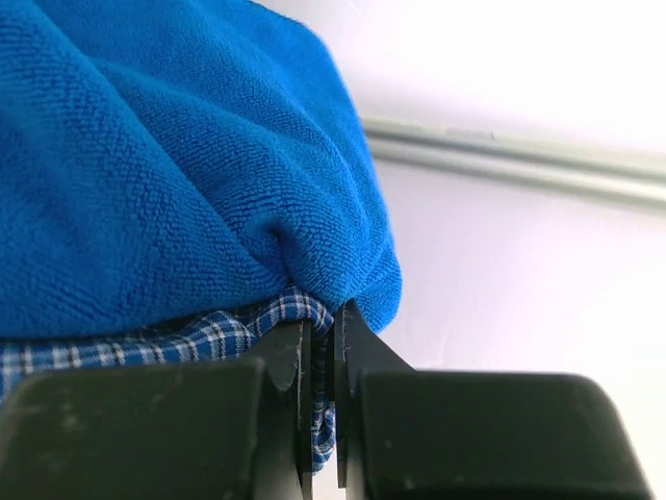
The offset in depth of the spot at [455, 274] relative to the spot at [495, 35] is 11.1 cm.
Measured point to point, the spot at [455, 274] and the spot at [465, 266] are 1.2 cm apart.
The depth of the spot at [465, 266] minus the depth of the spot at [634, 125] comes out to 8.1 cm.
The direct distance between the spot at [644, 284] and the spot at [244, 171] works out to 33.2 cm.
The range from the camera to the spot at [644, 284] is 30.6 cm.
Measured point to point, the spot at [495, 35] and the spot at [395, 284] are 19.9 cm apart.
